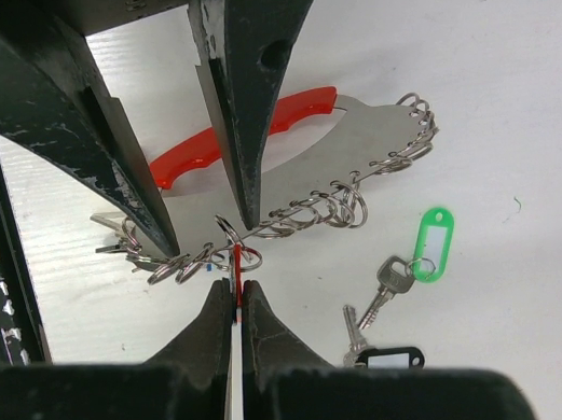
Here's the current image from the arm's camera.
In the camera's view, which way would the green-tagged key at <435, 234> need to slide to line up with the red handle at <197, 151>: right or left?
a: left
b: right
Answer: a: left
Which of the red handle at <197, 151> or the green-tagged key at <435, 234> has the larger y coordinate if y increases downward in the image?
a: the red handle
b: the green-tagged key
Answer: b: the green-tagged key
Turn the image a quarter turn counterclockwise. Which of the red handle at <197, 151> or the green-tagged key at <435, 234> would then be further right?
a: the red handle
b: the green-tagged key
Answer: b: the green-tagged key
If my eyes are on the red handle at <197, 151> and I'm where the camera is, should I glance right or left to spot the green-tagged key at <435, 234>?
a: left
b: right
Answer: b: right
